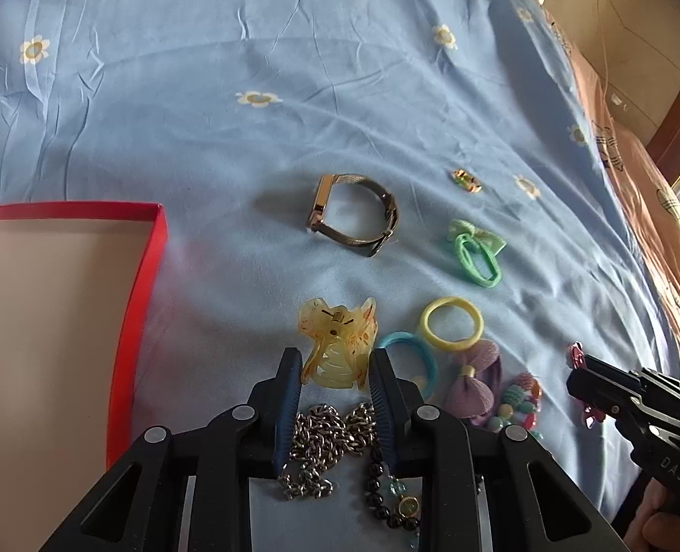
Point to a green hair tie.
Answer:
(476,250)

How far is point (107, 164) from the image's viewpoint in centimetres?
17.2

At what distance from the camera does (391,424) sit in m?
0.08

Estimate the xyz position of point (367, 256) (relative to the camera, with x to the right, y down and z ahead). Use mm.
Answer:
(17, -12, 184)

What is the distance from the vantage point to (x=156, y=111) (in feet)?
0.71

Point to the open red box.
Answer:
[137,303]

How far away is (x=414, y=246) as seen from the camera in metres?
0.20

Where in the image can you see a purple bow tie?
(476, 380)

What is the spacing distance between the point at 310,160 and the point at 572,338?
253 mm

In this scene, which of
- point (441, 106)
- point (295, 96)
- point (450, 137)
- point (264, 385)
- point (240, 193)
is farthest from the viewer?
point (441, 106)

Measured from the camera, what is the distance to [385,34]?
1.050ft

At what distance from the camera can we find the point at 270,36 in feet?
0.90

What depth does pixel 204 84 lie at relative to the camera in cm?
25.2

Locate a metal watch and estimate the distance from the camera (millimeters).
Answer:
(356,216), 200 millimeters

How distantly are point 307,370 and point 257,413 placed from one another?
0.04m

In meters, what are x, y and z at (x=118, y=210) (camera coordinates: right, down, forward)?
(-0.133, -0.040, 0.139)

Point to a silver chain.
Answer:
[329,435]

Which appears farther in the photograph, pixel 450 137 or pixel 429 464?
pixel 450 137

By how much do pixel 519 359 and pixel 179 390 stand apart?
20.1cm

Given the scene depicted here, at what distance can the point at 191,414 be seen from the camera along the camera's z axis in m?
0.11

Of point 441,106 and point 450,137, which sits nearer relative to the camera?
point 450,137

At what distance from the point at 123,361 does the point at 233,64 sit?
1.087ft
